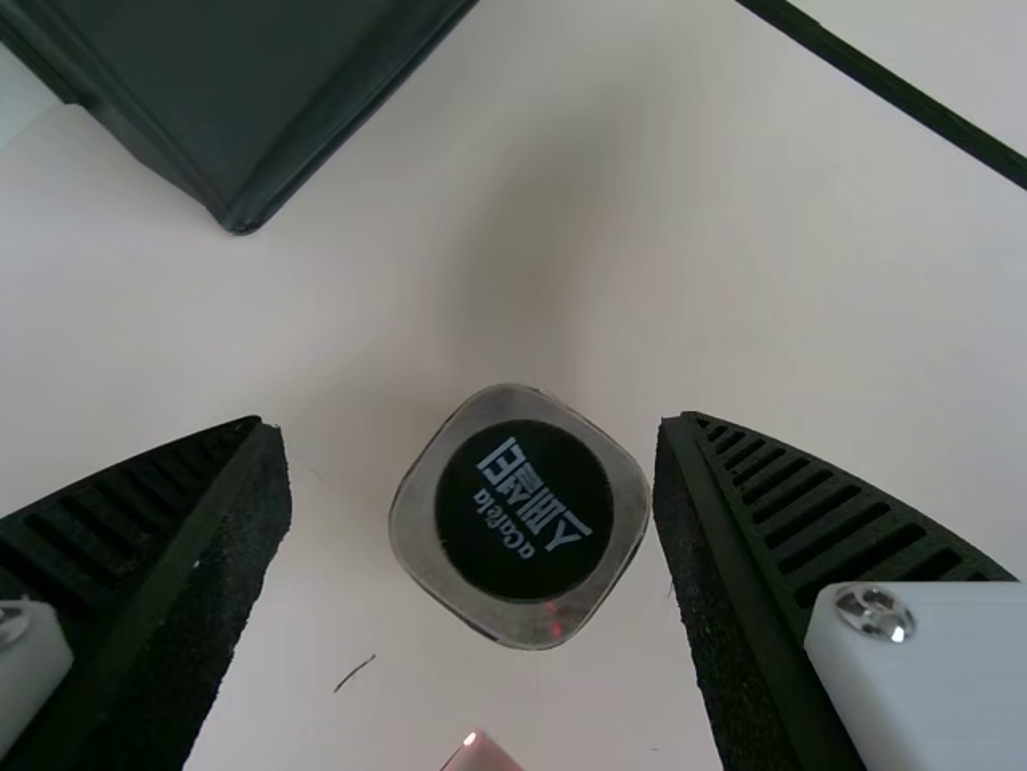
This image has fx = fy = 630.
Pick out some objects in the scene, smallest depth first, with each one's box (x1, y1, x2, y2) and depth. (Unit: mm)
black plastic tray: [0, 0, 475, 235], 268 mm
black plastic tray: [737, 0, 1027, 190], 336 mm

